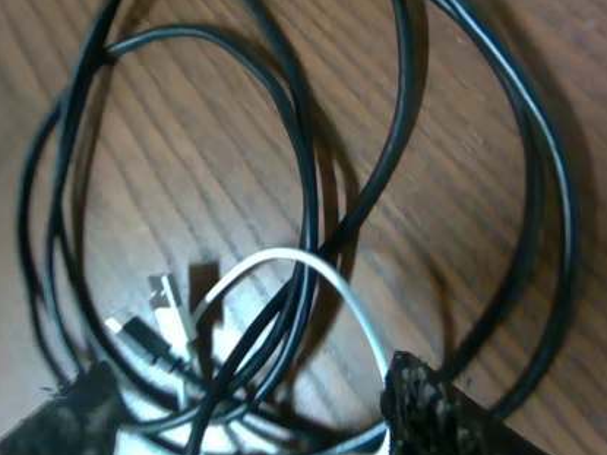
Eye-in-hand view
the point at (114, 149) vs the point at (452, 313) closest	point at (452, 313)
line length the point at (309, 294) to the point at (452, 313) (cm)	4
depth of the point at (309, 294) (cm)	16
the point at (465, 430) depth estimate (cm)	7
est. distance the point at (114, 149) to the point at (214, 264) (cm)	7
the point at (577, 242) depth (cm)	14
